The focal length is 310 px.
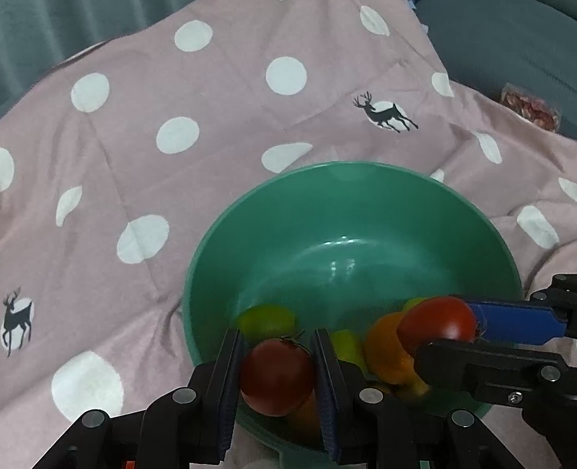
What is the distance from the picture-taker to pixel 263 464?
136 millimetres

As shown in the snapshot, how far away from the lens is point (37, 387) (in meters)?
0.171

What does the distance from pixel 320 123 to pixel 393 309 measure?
312 mm

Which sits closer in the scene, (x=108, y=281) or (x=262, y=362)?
(x=262, y=362)

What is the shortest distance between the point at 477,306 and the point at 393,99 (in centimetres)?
44.9

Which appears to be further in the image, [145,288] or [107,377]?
[145,288]

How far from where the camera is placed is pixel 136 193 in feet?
1.209

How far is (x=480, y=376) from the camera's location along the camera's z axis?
73 millimetres

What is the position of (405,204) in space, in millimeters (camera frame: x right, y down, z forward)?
(94, -25, 234)

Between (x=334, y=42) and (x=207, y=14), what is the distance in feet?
0.761

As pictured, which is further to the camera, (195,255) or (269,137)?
(269,137)

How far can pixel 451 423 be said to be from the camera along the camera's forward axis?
6.0 cm

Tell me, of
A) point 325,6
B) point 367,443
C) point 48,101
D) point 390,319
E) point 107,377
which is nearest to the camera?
point 367,443

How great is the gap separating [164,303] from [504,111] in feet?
1.960

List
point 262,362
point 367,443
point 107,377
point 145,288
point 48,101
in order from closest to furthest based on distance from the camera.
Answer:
point 367,443
point 262,362
point 107,377
point 145,288
point 48,101

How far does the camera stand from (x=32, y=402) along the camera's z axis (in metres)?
0.162

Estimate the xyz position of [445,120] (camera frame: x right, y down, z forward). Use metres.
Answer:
(0.268, -0.198, 0.455)

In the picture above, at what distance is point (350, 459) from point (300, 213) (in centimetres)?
20.0

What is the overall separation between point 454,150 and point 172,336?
41.6cm

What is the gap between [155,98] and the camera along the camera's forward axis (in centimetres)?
43.1

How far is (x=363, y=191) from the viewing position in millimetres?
243

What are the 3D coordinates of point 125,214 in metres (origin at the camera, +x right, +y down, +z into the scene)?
(-0.201, -0.027, 0.344)

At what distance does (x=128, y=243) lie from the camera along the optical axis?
0.312 metres
